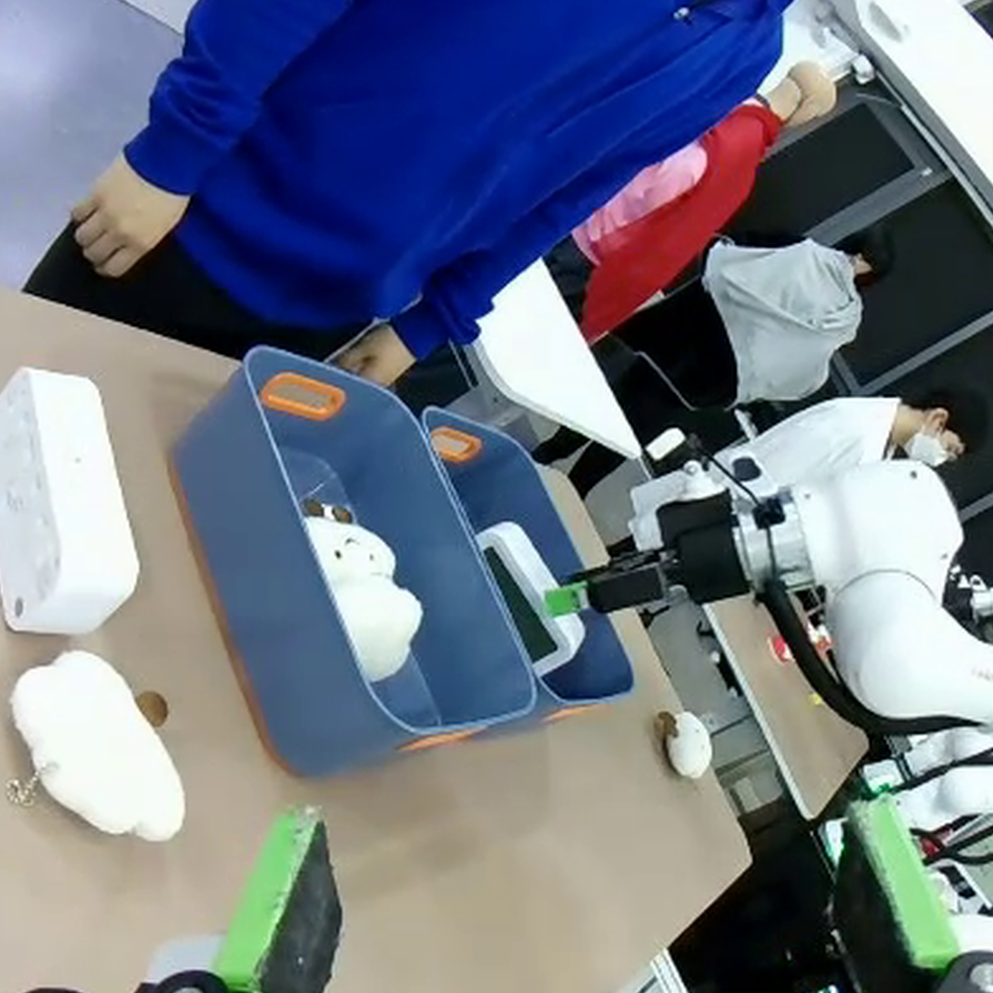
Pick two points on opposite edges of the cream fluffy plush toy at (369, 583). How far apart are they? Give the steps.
Real span ≈ 10.8 cm
Opposite edges: (345, 522), (402, 666)
Span in pixels = √((402 − 345)² + (666 − 522)²) = 155 px
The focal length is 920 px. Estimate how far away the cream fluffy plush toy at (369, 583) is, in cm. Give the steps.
Distance = focal length × real span / span in pixels = 920 × 10.8 / 155 = 64.1 cm
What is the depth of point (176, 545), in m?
0.545
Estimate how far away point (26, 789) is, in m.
0.370
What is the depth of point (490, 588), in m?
0.681
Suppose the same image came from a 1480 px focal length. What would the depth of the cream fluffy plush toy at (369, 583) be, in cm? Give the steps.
Distance = focal length × real span / span in pixels = 1480 × 10.8 / 155 = 103.1 cm
